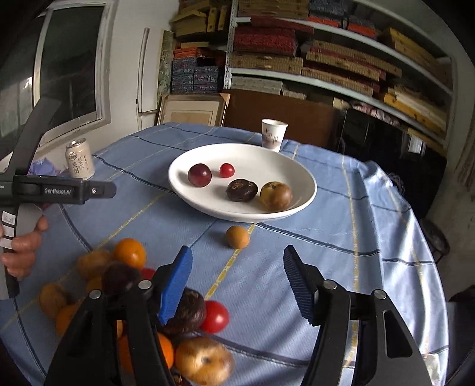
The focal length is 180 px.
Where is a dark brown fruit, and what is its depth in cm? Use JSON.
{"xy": [241, 191], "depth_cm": 27.0}
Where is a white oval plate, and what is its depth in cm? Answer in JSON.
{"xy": [256, 164], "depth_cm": 39.8}
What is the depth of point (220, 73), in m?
1.236
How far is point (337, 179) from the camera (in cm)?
40.8
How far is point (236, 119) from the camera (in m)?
1.304
